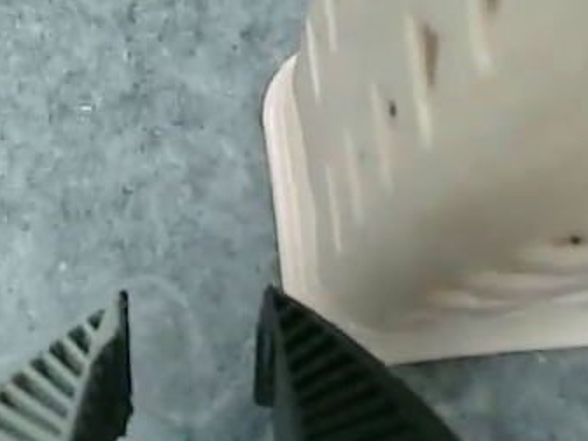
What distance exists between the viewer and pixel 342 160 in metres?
0.120

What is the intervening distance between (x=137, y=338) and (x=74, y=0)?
7.3 cm

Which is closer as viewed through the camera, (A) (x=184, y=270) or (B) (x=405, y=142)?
(B) (x=405, y=142)

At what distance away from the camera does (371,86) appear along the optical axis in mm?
101

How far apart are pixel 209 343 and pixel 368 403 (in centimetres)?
5.5

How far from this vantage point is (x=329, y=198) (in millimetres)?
130

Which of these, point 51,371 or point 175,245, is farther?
point 175,245

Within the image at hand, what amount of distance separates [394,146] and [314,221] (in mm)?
49

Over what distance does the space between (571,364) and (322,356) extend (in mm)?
73

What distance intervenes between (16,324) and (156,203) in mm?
36

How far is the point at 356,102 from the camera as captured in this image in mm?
109

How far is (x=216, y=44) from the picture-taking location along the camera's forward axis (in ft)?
0.548

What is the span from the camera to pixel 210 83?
0.542 feet

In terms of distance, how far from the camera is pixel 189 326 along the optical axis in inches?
6.04

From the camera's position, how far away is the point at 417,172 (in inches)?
3.49

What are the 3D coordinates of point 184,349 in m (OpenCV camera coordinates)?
(-0.021, 0.025, 0.153)

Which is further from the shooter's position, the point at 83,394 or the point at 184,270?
the point at 184,270

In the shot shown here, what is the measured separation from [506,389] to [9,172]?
0.351 feet

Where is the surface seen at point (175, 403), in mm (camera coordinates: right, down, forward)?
(-22, 34, 151)

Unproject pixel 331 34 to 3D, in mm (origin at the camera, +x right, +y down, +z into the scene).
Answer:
(6, -27, 117)

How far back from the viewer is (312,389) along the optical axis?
106mm
